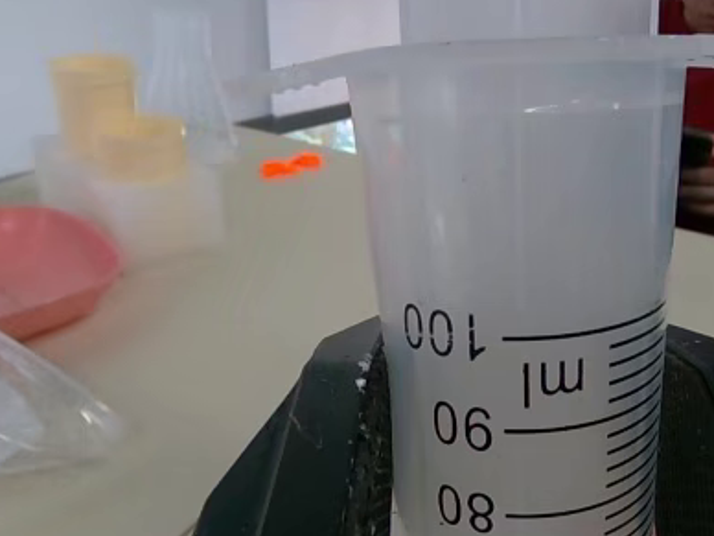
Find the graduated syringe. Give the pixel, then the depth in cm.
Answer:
(530,395), 7.1 cm

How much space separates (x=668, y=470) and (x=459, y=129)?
0.046 meters

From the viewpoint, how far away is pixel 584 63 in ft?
0.213

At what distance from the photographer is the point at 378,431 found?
7.9cm

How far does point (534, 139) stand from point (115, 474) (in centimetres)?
28.9

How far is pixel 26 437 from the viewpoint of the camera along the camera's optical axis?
1.061ft

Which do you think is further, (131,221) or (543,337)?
(131,221)

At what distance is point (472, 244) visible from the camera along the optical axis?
70 mm

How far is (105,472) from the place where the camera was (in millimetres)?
312

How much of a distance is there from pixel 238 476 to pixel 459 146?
0.037 metres

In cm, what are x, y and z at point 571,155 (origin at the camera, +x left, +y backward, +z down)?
(-2.0, -6.6, -1.1)

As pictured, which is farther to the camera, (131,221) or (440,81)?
(131,221)

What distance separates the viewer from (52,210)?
1.788 feet

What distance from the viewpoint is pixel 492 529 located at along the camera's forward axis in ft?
0.252

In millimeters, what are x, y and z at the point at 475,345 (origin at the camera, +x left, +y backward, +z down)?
(-12, -72, 8)

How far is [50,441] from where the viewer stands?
32.3 cm

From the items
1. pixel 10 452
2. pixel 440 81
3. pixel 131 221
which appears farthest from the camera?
pixel 131 221
